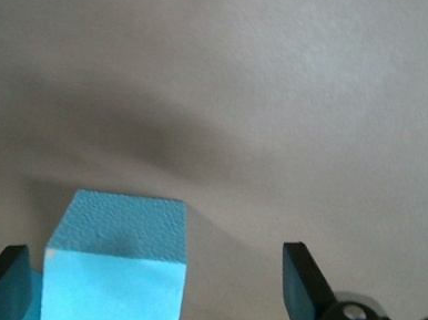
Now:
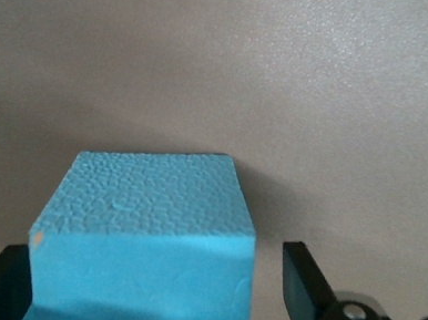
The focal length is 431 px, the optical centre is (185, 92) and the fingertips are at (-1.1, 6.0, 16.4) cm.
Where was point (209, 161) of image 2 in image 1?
[168, 205]
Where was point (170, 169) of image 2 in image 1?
[140, 210]
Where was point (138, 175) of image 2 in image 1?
[117, 212]
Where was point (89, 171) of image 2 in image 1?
[84, 206]
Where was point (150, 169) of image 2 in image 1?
[126, 209]
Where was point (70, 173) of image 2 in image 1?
[71, 207]
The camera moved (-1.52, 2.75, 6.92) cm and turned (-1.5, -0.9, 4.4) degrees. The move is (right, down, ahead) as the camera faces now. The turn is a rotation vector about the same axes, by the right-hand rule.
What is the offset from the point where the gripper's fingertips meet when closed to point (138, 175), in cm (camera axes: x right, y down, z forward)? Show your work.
Same point in image 1: (117, 212)
Lens distortion: small
Corrected for the turn = (117, 212) rotated by (1.5, 0.9, -4.4) degrees = (133, 204)
Parallax in y = 204 - 175 = 29 px
Pixels from centre = 204 - 92 = 112 px
Depth = (focal length × move down - pixels from centre × move ahead) / parallax = (431 × 2.75 - 112 × 6.92) / 29 = (1185.25 - 775.04) / 29 = 410.21 / 29 = 14.1 cm
Right of the camera = (x - centre x) × depth / focal length = (138 - 185) × 14.1 / 431 = -1.5 cm
Down from the camera = (y - centre y) × depth / focal length = (175 - 92) × 14.1 / 431 = 2.7 cm
Offset = (right, down, depth) - fingertips = (-1.5, 2.7, 14.1) - (-1.1, 6.0, 16.4) = (-0.4, -3.3, -2.3) cm
Is that point where the fingertips would close? no
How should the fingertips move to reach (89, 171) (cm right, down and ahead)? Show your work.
Same point in image 1: (84, 206)
Lens distortion: small
Corrected for the turn = (84, 206) rotated by (1.5, 0.9, -4.4) degrees = (100, 201)
Parallax in y = 201 - 171 = 30 px
Pixels from centre = 201 - 92 = 109 px
Depth = (focal length × move down - pixels from centre × move ahead) / parallax = (431 × 2.75 - 109 × 6.92) / 30 = (1185.25 - 754.28) / 30 = 430.97 / 30 = 14.4 cm
Right of the camera = (x - centre x) × depth / focal length = (89 - 185) × 14.4 / 431 = -3.2 cm
Down from the camera = (y - centre y) × depth / focal length = (171 - 92) × 14.4 / 431 = 2.6 cm
Offset = (right, down, depth) - fingertips = (-3.2, 2.6, 14.4) - (-1.1, 6.0, 16.4) = (-2.1, -3.4, -2.0) cm
Is that point where the fingertips would close? no
